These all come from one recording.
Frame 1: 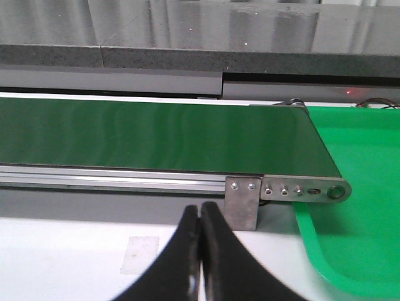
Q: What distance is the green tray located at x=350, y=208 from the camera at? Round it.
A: Approximately 35 centimeters.
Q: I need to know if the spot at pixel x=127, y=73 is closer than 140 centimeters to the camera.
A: Yes.
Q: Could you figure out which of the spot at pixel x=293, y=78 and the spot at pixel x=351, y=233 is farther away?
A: The spot at pixel x=293, y=78.
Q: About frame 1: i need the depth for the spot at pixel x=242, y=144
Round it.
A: Approximately 34 centimeters.
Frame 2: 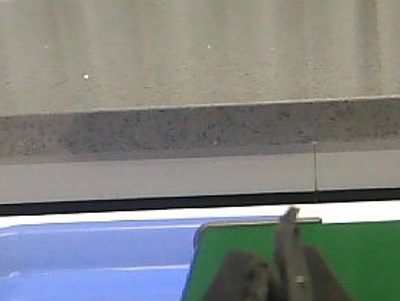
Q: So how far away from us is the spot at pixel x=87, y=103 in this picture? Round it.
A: Approximately 64 centimeters.
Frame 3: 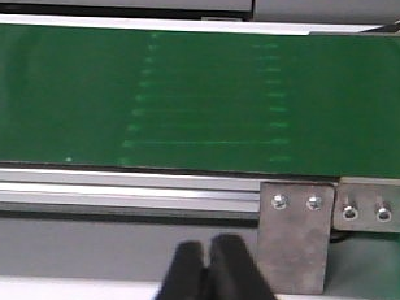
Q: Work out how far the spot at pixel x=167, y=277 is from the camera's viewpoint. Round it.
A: Approximately 10 centimeters.
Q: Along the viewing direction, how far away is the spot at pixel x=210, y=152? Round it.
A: Approximately 31 centimeters.
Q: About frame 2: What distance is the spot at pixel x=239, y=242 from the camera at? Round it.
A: Approximately 43 centimeters.
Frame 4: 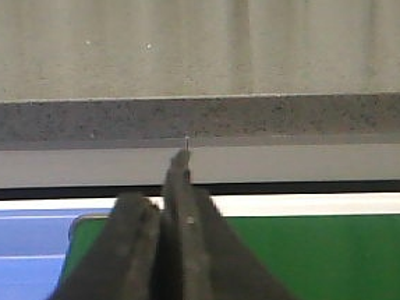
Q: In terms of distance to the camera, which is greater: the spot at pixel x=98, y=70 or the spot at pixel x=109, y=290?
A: The spot at pixel x=98, y=70.
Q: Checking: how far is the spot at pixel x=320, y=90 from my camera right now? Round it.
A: Approximately 63 centimeters.
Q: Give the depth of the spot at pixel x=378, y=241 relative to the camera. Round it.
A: Approximately 43 centimeters.
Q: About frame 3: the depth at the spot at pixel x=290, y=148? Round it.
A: Approximately 31 centimeters.
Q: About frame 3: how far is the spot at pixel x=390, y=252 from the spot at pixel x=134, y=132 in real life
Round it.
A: Approximately 15 centimeters.
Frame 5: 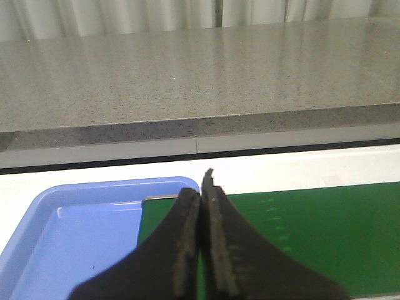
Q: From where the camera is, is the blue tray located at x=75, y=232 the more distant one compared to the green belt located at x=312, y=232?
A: Yes.
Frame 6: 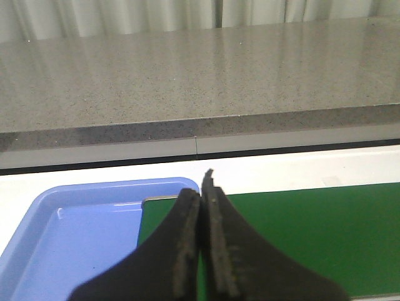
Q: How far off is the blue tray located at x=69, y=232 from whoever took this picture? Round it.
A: Approximately 47 centimeters.
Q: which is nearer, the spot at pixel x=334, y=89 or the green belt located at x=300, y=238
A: The green belt located at x=300, y=238.
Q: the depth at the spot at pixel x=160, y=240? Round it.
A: Approximately 8 centimeters.
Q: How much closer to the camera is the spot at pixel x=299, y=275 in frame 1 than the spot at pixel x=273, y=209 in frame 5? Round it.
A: 11 centimeters.
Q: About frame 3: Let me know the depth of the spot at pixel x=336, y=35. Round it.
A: Approximately 41 centimeters.
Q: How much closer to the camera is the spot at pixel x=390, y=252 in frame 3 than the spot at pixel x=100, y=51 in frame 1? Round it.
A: 20 centimeters.
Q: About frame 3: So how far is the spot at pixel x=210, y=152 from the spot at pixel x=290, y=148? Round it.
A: Approximately 4 centimeters.
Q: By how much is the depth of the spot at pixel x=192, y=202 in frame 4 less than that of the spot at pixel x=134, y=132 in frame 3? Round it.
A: 21 centimeters.
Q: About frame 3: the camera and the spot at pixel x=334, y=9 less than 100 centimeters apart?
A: Yes.
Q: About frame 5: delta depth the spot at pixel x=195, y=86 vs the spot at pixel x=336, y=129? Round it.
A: Approximately 9 centimeters.
